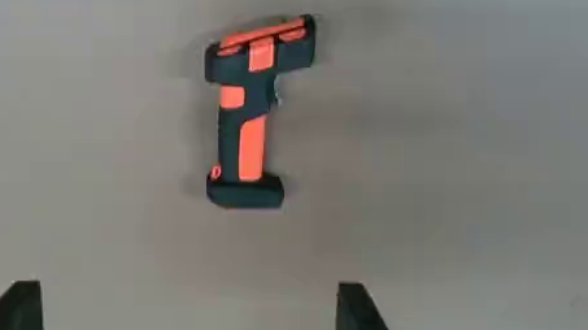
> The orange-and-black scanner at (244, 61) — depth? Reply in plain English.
The camera sees the orange-and-black scanner at a depth of 44.7 cm.
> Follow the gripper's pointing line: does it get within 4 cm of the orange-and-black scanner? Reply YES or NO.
NO
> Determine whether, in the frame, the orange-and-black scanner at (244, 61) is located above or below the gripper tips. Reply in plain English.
In the frame, the orange-and-black scanner at (244, 61) is above the gripper tips.
